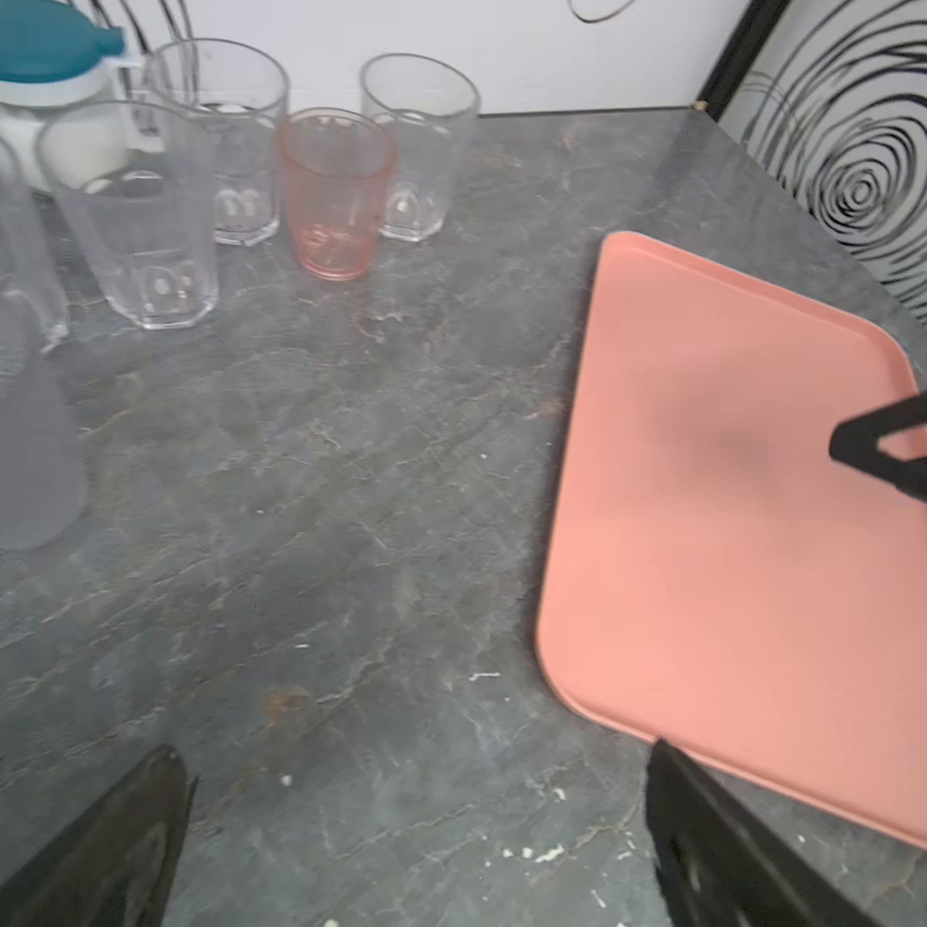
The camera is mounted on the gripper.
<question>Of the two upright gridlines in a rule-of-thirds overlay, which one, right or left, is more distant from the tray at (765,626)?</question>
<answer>Left.</answer>
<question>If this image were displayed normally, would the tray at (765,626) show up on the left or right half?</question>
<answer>Right.</answer>
